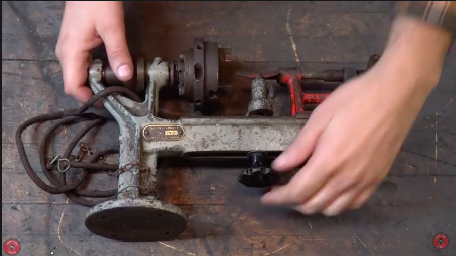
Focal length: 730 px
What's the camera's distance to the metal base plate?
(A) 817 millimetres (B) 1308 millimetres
(A)
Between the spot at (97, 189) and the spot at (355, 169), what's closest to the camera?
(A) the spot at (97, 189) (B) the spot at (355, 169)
(B)
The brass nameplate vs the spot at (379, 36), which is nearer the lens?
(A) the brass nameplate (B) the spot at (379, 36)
(A)
